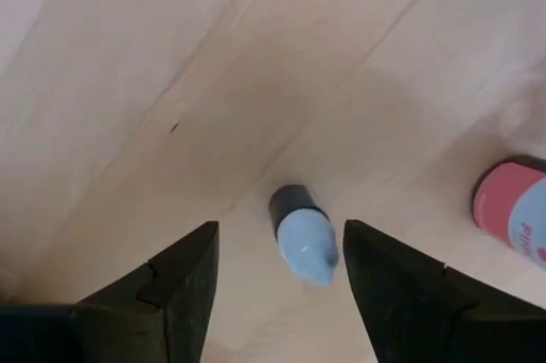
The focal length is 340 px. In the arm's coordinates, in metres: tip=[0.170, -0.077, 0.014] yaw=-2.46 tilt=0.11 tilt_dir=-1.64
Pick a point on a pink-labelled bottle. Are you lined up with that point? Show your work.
Pink-labelled bottle: at (525, 211)
Going straight down, the gripper lands at: (261, 209)
Offset right in the picture ~ 0.087 m
Offset up in the picture ~ 0.005 m
Picture right, in the arm's axes = (cos(yaw), sin(yaw)) = (cos(-2.46), sin(-2.46)) = (-0.777, -0.630)
Picture up, in the arm's axes = (-sin(yaw), cos(yaw)) = (0.630, -0.777)
Move = offset right * picture right + offset up * picture up = 0.087 * (-0.777, -0.630) + 0.005 * (0.630, -0.777) = (-0.064, -0.059) m
Goal = tip + move = (0.170, -0.077) + (-0.064, -0.059) = (0.106, -0.136) m
Distance to move = sqrt((-0.064)**2 + (-0.059)**2) = 0.087 m
Lined up (within 0.02 m)? 0.087 >= 0.02, so no
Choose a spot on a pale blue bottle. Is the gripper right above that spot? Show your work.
Pale blue bottle: at (303, 236)
Going straight down, the gripper lands at: (261, 209)
Offset right in the picture ~ 0.010 m
Offset up in the picture ~ 0.001 m
Picture right, in the arm's axes = (cos(yaw), sin(yaw)) = (cos(-2.46), sin(-2.46)) = (-0.777, -0.630)
Picture up, in the arm's axes = (-sin(yaw), cos(yaw)) = (0.630, -0.777)
Move = offset right * picture right + offset up * picture up = 0.010 * (-0.777, -0.630) + 0.001 * (0.630, -0.777) = (-0.007, -0.007) m
Goal = tip + move = (0.170, -0.077) + (-0.007, -0.007) = (0.163, -0.084) m
Distance to move = sqrt((-0.007)**2 + (-0.007)**2) = 0.010 m
Lined up (within 0.02 m)? 0.010 < 0.02, so yes
